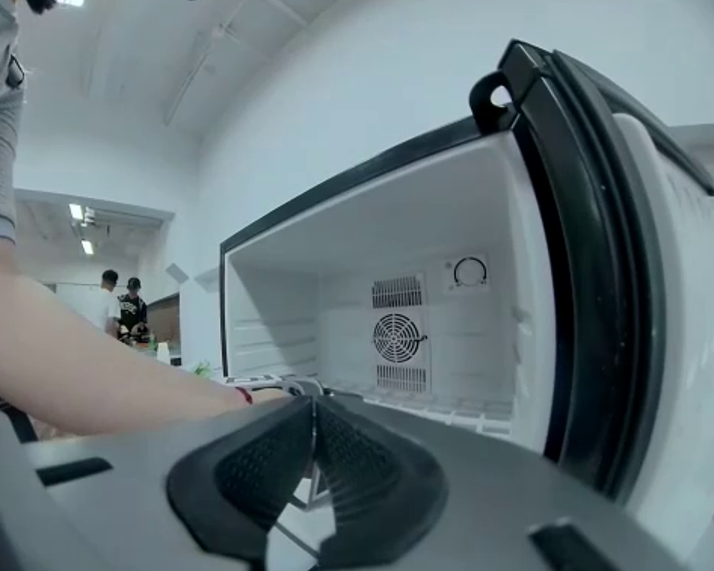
> Is the spot at pixel (349, 351) more in the foreground than the spot at pixel (504, 182)? (Y/N)
N.
> Is the spot at pixel (449, 387) more in the foreground than the spot at pixel (340, 77)? (Y/N)
Y.
> Is the spot at pixel (500, 334) more in the foreground than the spot at pixel (357, 206)? (Y/N)
N.
> What's the depth to the spot at pixel (363, 201) (mm)?
205
> What's the spatial distance between the spot at pixel (500, 334) and the spot at pixel (449, 387) (mm)?
108
